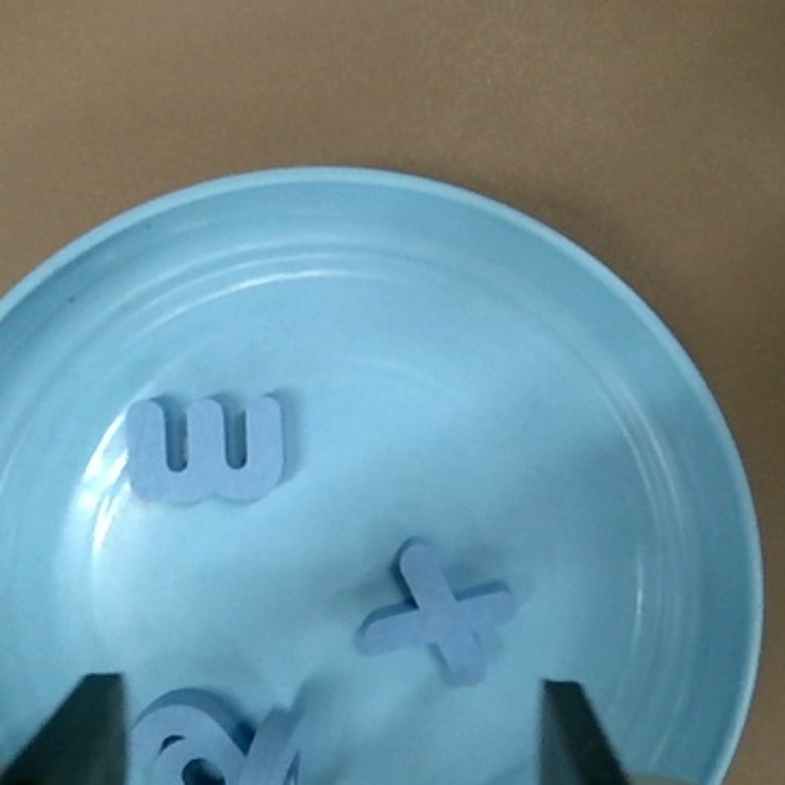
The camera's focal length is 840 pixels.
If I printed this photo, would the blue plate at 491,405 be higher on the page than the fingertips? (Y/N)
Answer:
Y.
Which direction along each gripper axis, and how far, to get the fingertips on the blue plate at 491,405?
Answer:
3.6 cm right, then 6.1 cm up, then 4.5 cm forward.
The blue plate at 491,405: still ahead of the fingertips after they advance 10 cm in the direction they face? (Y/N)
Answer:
N.
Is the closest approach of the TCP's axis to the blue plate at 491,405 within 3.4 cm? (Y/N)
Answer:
N.
